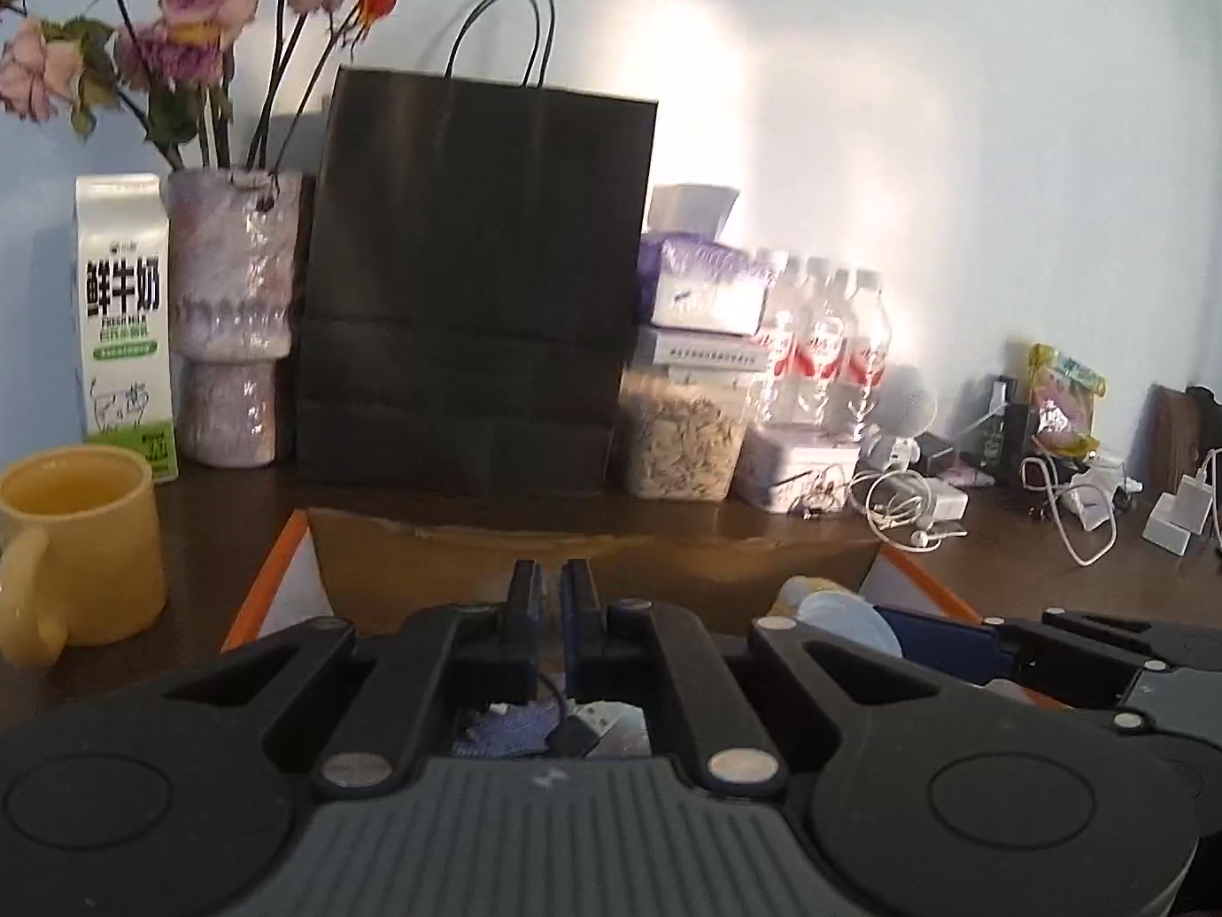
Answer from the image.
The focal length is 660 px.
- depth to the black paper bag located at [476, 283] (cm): 49.2
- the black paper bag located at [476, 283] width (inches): 10.0
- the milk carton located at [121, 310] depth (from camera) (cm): 39.4
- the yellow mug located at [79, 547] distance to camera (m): 0.246
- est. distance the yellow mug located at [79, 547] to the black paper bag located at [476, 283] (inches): 13.2
